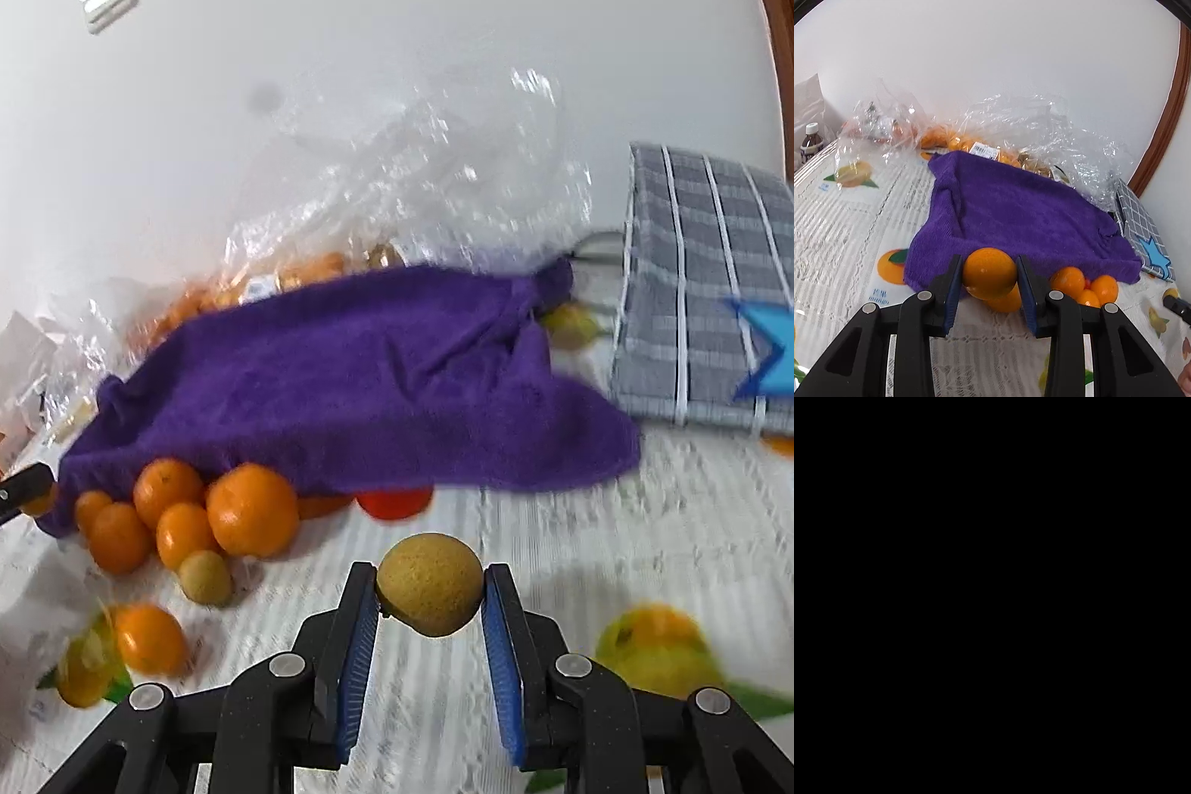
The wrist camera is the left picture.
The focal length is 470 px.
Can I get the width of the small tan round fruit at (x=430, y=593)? about 2.7 centimetres
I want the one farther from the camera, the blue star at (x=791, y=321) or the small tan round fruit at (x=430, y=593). the blue star
